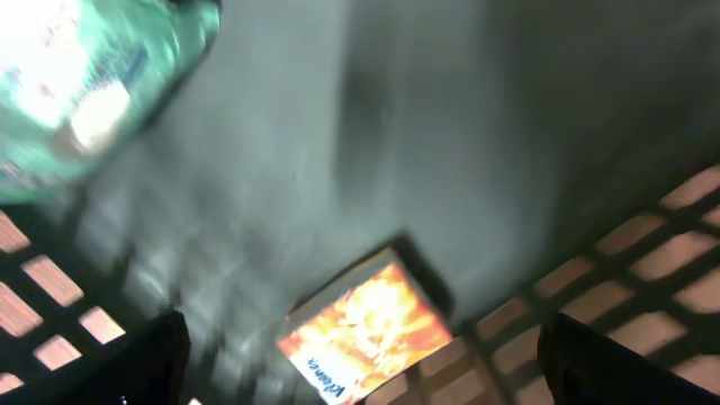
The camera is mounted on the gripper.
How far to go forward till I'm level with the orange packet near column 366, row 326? 7.4 cm or so.
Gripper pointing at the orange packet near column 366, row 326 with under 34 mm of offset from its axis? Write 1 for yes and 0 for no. 0
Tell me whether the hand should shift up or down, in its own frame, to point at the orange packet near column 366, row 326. It's down.
